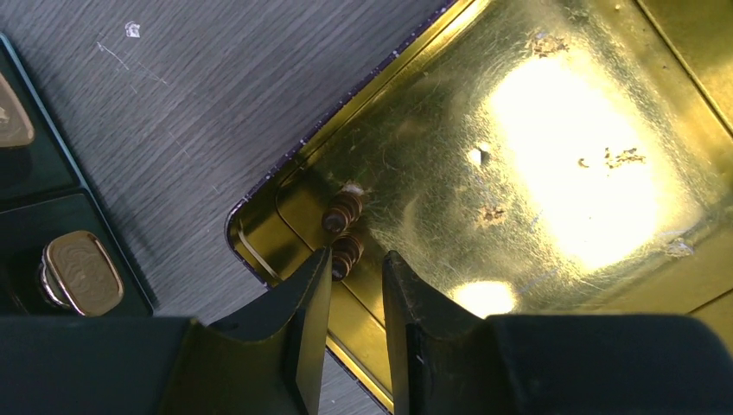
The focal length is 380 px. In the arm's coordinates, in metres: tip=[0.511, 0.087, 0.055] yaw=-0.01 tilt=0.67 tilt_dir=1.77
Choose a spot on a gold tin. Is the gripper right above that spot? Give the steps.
Gold tin: at (82, 285)
Going straight down, the gripper lands at: (366, 234)
Error right in the picture: about -0.120 m
Error up in the picture: about -0.016 m
Picture right, in the arm's axes = (cos(yaw), sin(yaw)) = (cos(-0.01), sin(-0.01)) = (1.000, -0.010)
Picture up, in the arm's axes = (-sin(yaw), cos(yaw)) = (0.010, 1.000)
Move = error right * picture right + error up * picture up = -0.120 * (1.000, -0.010) + (-0.016) * (0.010, 1.000) = (-0.120, -0.015) m
Goal = tip + move = (0.511, 0.087) + (-0.120, -0.015) = (0.391, 0.072) m
Distance to move = sqrt((-0.120)^2 + (-0.015)^2) = 0.121 m
Lined up (within 0.02 m)? 0.121 >= 0.02, so no
